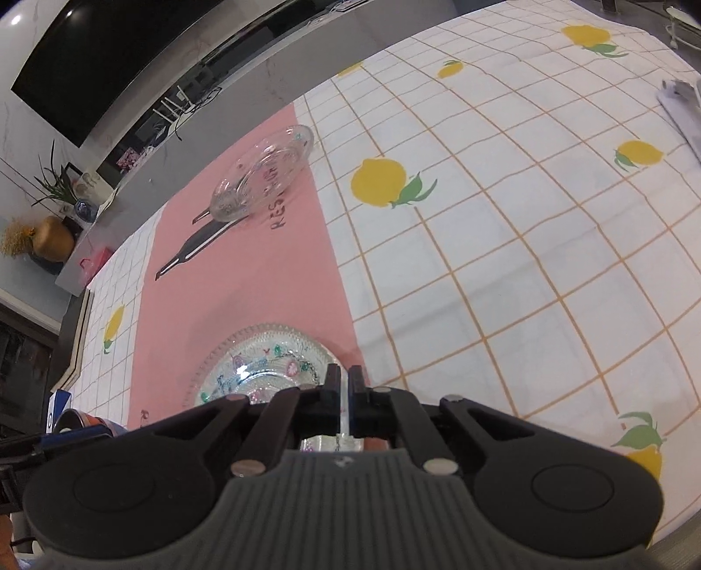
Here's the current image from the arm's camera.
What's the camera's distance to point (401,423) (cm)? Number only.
7.5

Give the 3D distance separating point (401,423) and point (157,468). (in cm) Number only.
5.6

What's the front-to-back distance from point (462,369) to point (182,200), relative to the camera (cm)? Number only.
30.7

